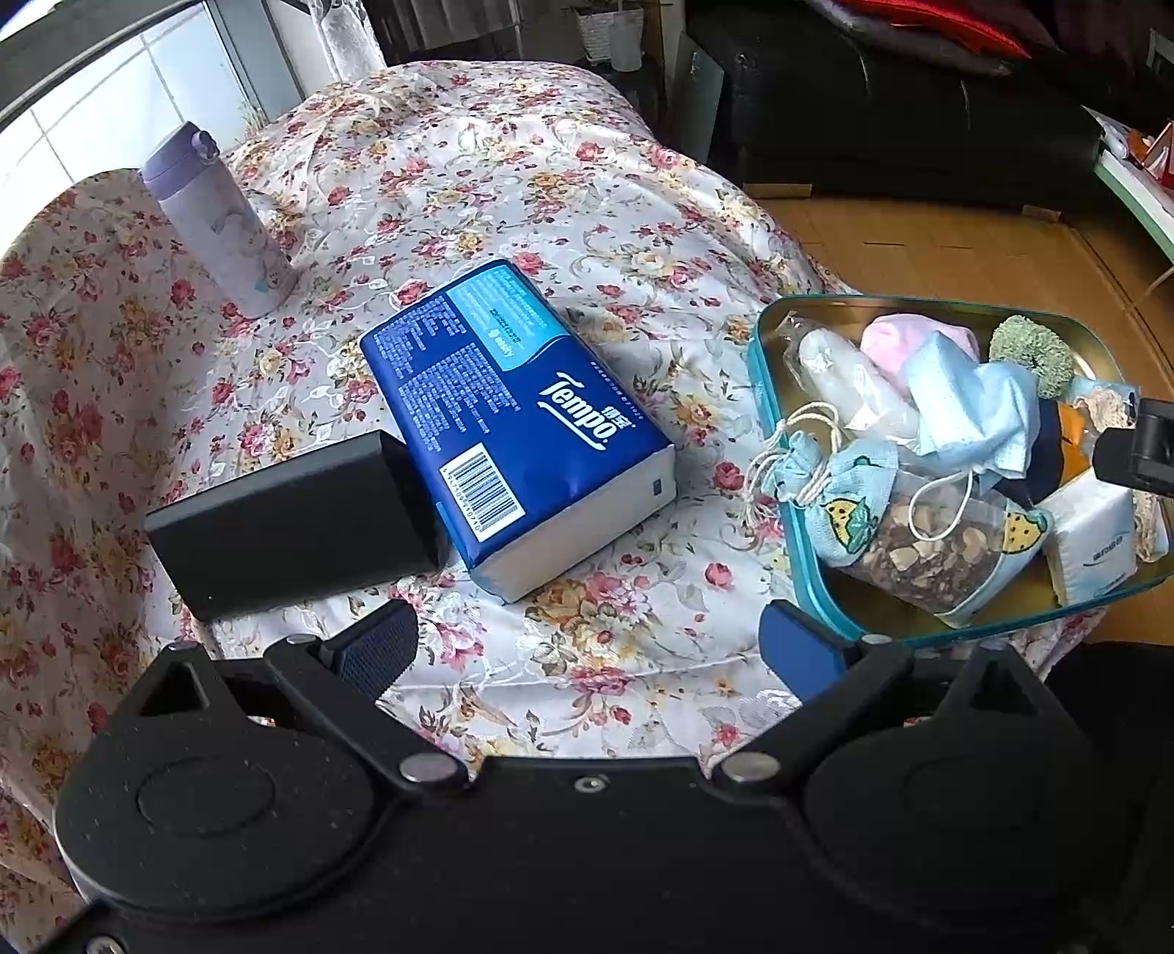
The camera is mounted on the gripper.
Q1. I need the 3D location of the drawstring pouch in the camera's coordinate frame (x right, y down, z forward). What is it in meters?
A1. (0.116, 0.019, 0.181)

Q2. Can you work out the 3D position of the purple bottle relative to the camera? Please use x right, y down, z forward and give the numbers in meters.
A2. (-0.275, -0.190, 0.303)

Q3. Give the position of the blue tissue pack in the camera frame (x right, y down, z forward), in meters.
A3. (-0.031, -0.024, 0.217)

